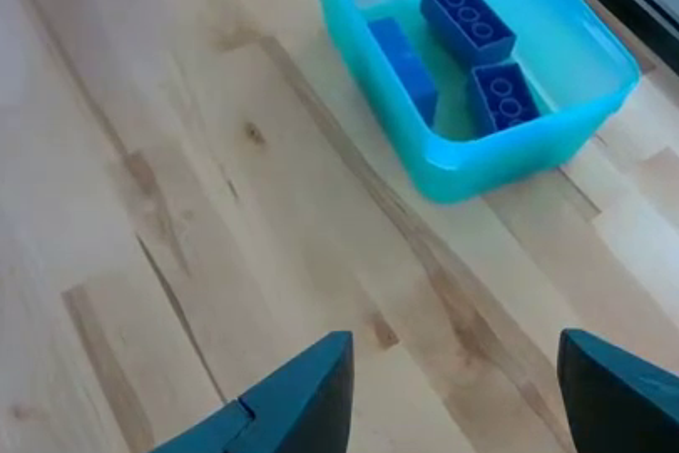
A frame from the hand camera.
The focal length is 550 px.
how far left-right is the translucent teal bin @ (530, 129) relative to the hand With respect to the gripper tips, the lateral displacement of the translucent teal bin @ (530, 129) is 4.3 centimetres to the right.
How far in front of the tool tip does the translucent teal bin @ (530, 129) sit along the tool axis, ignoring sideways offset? Projected onto the approach axis, the distance from the fingertips to the translucent teal bin @ (530, 129) comes to 17.5 centimetres.
